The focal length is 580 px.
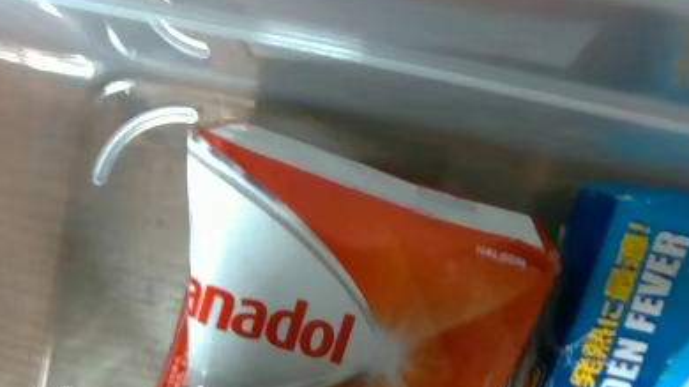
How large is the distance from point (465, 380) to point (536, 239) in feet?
0.093

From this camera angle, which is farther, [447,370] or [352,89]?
[352,89]

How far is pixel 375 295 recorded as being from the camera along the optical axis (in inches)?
3.92

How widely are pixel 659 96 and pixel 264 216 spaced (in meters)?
0.096

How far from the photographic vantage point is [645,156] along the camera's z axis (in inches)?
5.26

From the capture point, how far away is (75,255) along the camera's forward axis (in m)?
0.143

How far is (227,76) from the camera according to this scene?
0.138 meters

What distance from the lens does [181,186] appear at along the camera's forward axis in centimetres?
14.0

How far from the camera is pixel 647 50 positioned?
0.435ft

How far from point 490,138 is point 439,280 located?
4.8 cm

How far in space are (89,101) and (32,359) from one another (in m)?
0.068

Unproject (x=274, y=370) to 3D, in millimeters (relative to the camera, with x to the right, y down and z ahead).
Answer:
(-12, 31, 99)

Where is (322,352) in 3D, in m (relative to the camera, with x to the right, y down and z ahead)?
(-0.004, 0.028, 0.099)

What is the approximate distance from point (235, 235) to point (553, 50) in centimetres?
8.5

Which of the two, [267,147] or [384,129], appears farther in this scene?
[384,129]

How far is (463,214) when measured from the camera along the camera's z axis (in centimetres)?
10.3

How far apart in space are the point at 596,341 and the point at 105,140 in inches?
4.65

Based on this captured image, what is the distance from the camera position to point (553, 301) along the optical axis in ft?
0.361

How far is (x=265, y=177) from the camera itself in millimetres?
99

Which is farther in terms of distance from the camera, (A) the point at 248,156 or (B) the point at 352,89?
(B) the point at 352,89

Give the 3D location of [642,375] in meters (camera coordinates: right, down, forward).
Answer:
(0.055, 0.034, 0.105)
